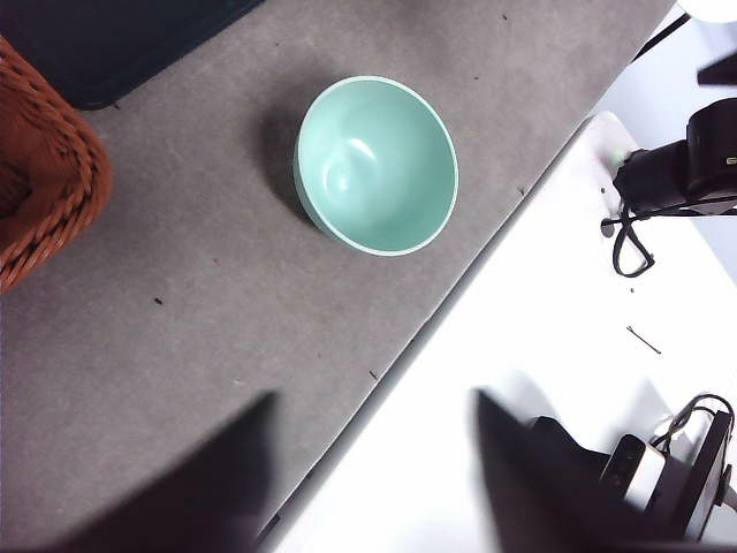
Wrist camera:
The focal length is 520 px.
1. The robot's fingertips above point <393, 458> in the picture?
yes
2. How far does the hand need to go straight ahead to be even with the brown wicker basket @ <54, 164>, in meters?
~0.162 meters
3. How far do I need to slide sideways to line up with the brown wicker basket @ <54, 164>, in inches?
left by 6.4 inches
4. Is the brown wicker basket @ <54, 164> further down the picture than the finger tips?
no
